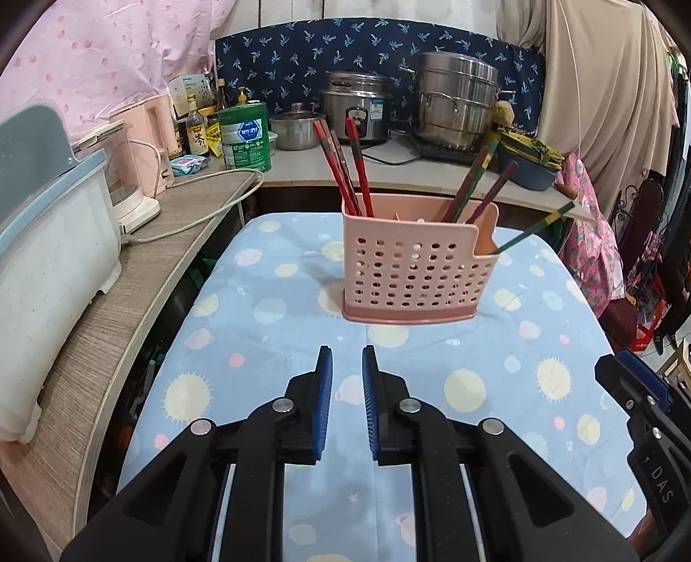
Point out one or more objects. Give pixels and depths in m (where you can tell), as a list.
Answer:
- white appliance (42, 242)
- steamer pot (460, 102): 0.613 m
- blue dotted table cover (265, 349): 0.308 m
- pink perforated utensil holder (410, 269): 0.284 m
- rice cooker (353, 107): 0.736 m
- wooden counter (139, 269): 0.318 m

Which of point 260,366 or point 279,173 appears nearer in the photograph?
point 260,366

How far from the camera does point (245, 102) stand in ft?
2.648

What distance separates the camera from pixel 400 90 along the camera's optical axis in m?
0.910

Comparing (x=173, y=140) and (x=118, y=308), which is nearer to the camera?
(x=118, y=308)

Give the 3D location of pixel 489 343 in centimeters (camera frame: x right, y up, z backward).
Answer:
(18.6, -8.0, -30.9)

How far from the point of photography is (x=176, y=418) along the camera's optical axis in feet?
0.757

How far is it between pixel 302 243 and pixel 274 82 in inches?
36.53

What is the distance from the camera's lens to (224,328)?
32.8 centimetres

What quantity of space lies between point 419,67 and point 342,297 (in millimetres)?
786

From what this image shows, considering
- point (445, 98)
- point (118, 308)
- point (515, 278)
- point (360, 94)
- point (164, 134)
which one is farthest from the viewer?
point (360, 94)

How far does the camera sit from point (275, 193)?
0.668 metres

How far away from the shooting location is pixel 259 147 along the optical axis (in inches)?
23.08

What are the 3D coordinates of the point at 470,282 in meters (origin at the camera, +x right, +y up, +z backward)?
(0.150, -0.001, -0.300)

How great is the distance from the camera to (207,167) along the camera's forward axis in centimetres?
71.1

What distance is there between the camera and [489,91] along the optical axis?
590 millimetres

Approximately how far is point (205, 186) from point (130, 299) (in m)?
0.352

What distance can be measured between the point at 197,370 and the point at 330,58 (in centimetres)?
114.1
